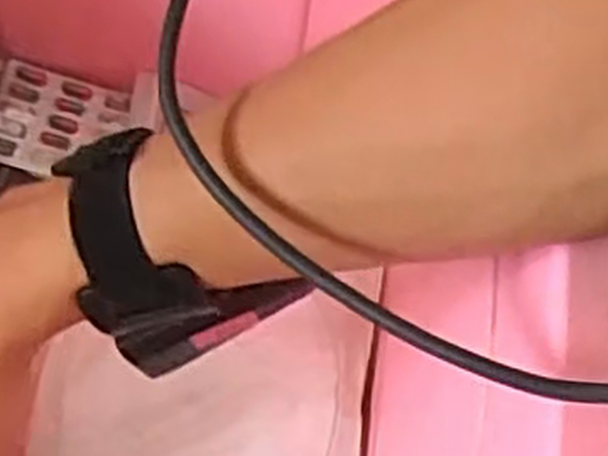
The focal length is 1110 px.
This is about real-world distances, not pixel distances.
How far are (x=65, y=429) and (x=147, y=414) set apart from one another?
0.034 metres

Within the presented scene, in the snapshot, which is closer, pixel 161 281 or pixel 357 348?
pixel 161 281

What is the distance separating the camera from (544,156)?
27.2cm

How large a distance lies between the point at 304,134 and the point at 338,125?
0.010 metres

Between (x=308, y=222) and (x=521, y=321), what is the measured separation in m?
0.067

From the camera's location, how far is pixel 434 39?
0.913ft

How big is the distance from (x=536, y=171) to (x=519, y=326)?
0.193 ft

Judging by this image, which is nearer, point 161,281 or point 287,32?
point 161,281

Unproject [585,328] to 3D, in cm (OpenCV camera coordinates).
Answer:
(7.4, 2.6, 28.9)

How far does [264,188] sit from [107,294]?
59mm

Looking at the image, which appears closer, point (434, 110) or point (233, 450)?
point (434, 110)

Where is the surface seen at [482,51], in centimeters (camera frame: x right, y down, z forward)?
(4.4, -4.3, 27.1)

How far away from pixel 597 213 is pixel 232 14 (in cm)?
28.3

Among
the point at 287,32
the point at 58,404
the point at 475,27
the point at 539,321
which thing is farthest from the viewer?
the point at 287,32

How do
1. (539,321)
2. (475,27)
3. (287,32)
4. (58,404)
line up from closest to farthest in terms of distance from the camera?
(475,27), (539,321), (58,404), (287,32)

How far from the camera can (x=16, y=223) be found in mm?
340

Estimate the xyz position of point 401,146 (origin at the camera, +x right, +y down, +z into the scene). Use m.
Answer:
(0.025, -0.021, 0.284)

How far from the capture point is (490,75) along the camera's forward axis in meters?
0.271

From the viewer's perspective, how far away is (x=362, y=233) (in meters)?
0.301

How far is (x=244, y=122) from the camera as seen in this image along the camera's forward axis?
306 mm

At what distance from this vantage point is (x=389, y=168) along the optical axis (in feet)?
0.942

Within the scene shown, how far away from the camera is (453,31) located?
276 millimetres

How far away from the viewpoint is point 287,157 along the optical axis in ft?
0.981
